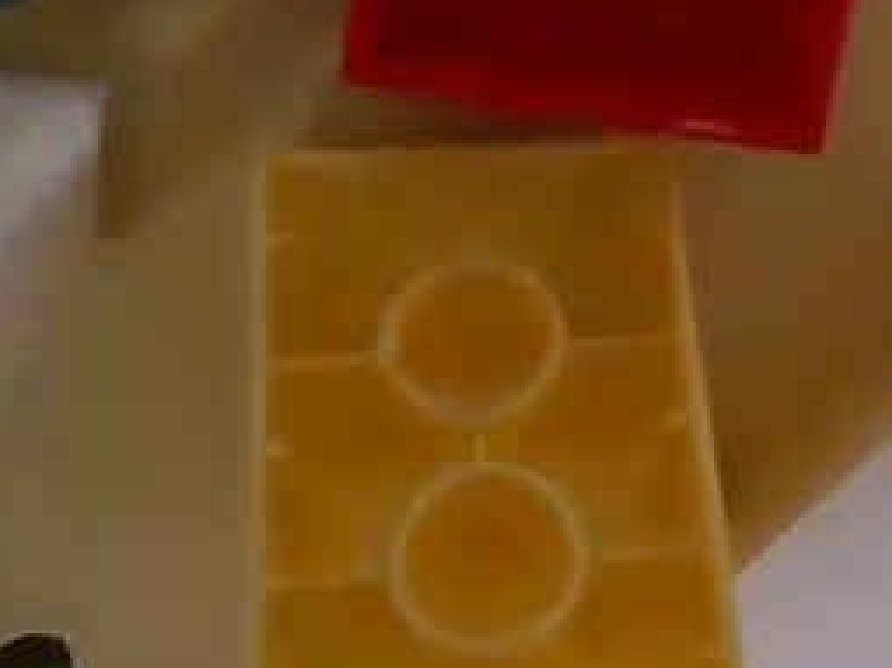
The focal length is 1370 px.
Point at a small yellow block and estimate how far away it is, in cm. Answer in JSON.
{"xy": [498, 575], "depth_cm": 9.0}
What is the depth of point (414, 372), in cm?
9.6
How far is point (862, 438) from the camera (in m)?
0.12
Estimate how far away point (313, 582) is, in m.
0.09
